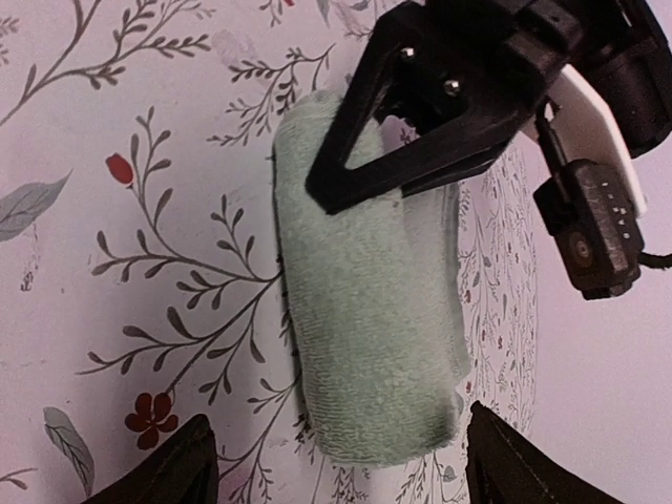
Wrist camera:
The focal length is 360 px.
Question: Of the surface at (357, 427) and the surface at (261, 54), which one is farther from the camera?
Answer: surface at (261, 54)

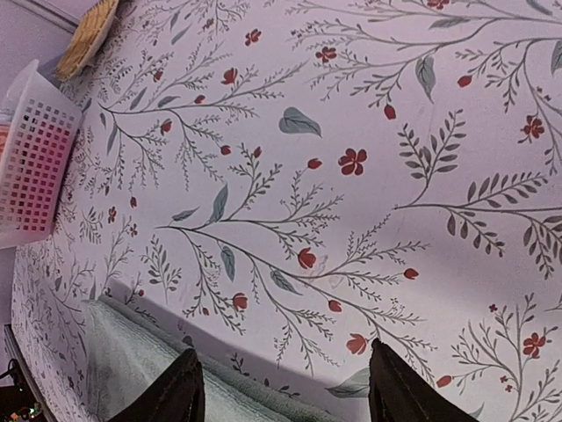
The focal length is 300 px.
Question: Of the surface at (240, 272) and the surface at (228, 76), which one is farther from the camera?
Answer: surface at (228, 76)

